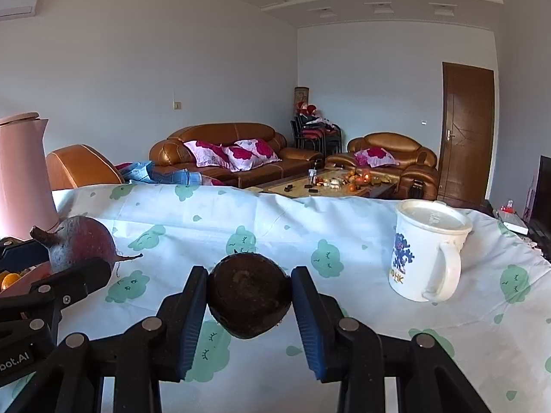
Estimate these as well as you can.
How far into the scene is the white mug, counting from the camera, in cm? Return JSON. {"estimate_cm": 21.3}
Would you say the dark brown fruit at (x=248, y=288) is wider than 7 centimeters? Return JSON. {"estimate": false}
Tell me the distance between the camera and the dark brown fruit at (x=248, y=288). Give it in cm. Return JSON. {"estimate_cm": 11.2}
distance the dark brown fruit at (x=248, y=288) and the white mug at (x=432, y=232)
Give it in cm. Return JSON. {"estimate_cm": 20.7}
